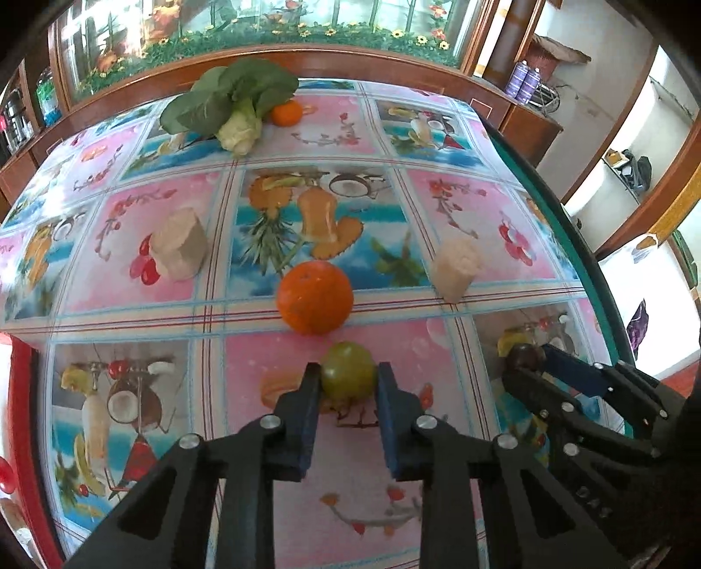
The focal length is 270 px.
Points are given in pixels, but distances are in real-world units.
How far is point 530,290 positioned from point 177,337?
245 mm

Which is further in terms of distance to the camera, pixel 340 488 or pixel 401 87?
pixel 401 87

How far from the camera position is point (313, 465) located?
10.7cm

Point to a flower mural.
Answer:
[263, 26]

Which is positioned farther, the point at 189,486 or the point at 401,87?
the point at 401,87

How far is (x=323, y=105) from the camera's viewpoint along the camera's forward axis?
258 mm

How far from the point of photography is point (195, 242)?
12.9 cm

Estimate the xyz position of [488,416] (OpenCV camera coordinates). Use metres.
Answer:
(0.081, 0.066, 0.128)

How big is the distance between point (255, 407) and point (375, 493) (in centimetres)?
7.1

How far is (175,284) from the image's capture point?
13.8 centimetres

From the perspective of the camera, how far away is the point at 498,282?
0.577ft

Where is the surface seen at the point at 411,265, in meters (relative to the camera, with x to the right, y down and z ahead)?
(0.042, -0.023, 0.169)

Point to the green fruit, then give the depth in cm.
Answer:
(348, 370), 10.9 cm

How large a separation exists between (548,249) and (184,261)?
0.996 ft

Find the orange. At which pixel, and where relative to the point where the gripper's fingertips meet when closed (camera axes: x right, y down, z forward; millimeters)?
(314,296), offset (-14, -37, -12)

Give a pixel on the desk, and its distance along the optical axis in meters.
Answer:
[438,131], 0.278 meters

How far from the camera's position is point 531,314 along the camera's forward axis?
0.168 m

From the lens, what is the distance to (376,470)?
0.109m

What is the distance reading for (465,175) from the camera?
242 millimetres

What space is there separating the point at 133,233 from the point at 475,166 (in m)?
0.343

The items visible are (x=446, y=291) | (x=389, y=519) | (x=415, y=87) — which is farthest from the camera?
(x=415, y=87)
